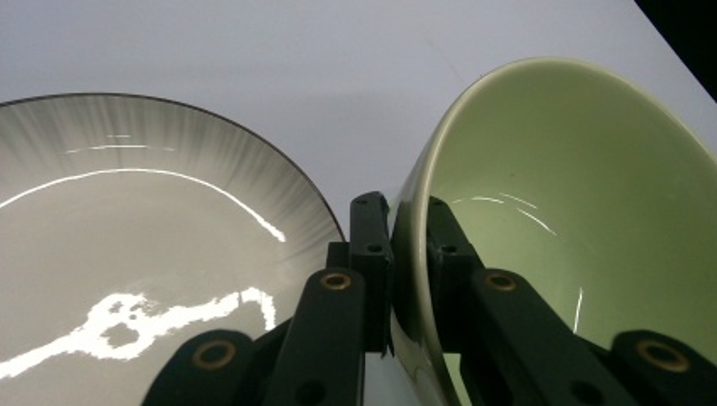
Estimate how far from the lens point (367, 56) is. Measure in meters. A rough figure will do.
0.27 meters, roughly.
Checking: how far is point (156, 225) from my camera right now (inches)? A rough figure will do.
6 inches.
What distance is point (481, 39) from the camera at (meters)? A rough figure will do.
Roughly 0.34 meters.
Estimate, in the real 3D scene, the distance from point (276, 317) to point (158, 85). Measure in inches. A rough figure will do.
That's roughly 6 inches.
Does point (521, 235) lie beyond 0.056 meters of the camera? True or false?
true
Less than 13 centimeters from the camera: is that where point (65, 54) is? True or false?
false
